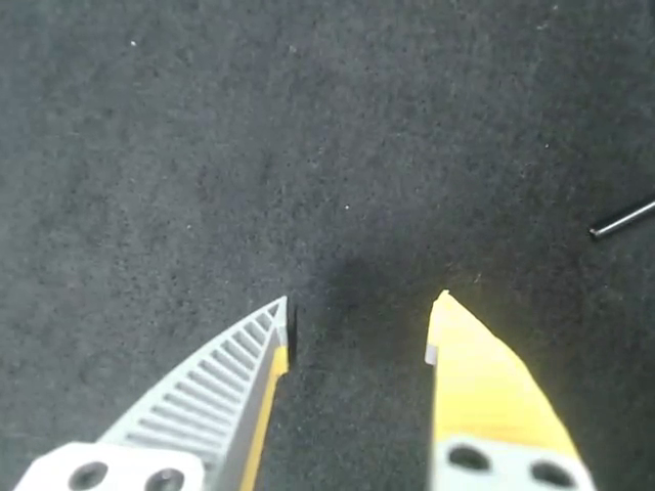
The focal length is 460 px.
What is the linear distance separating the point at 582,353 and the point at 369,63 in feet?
0.37

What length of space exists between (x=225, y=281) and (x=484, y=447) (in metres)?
0.09

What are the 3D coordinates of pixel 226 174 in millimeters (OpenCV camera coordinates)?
(-27, -19, 138)

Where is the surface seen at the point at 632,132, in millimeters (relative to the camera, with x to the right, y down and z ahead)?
(94, -32, 138)

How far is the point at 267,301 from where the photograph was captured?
0.14 meters

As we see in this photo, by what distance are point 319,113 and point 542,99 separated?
0.07 meters

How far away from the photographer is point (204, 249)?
0.463 feet

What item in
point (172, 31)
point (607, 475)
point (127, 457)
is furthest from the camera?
point (607, 475)

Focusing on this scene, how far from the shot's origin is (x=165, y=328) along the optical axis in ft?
0.47

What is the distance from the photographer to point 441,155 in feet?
0.45

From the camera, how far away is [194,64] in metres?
0.13

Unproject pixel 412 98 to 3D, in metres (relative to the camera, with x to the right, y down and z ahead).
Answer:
(0.028, -0.041, 0.135)

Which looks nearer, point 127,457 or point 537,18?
point 127,457

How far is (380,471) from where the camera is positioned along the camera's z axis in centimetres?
15.3

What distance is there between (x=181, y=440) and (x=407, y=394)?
0.09m

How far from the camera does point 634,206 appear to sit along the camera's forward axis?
141mm

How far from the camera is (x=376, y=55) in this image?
133 millimetres

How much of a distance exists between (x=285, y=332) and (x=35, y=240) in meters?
0.08

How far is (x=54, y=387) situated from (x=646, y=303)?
0.616 ft

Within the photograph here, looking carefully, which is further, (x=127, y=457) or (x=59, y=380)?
(x=59, y=380)

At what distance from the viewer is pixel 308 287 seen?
0.14 m

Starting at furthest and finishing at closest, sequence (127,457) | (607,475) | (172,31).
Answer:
(607,475), (172,31), (127,457)
